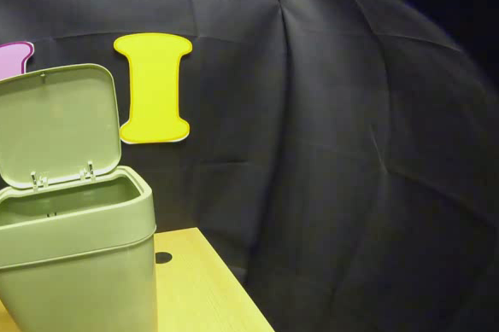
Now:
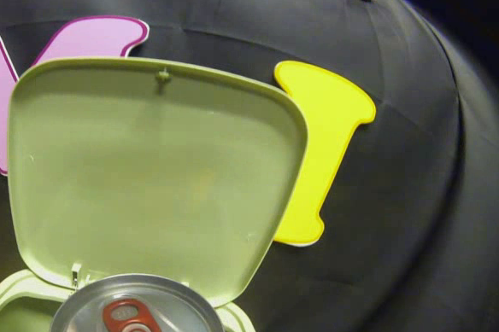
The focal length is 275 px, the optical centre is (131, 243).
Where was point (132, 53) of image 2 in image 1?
[27, 63]
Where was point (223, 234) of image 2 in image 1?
[97, 129]
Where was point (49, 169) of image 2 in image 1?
[12, 126]
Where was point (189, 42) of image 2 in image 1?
[59, 46]
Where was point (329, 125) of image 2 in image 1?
[157, 65]
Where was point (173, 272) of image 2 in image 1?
[84, 155]
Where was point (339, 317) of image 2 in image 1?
[248, 189]
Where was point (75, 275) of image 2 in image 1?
[33, 177]
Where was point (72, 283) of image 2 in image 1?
[33, 184]
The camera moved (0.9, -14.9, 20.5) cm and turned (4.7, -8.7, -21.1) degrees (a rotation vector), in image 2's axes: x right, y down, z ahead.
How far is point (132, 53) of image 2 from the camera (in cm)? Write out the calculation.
Same point in image 1: (27, 63)
Lens distortion: too large to triangulate
Depth by eye ≈ 27.6 cm
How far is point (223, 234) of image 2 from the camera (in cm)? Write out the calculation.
Same point in image 1: (97, 129)
Lens distortion: too large to triangulate
Depth by eye ≈ 18.1 cm
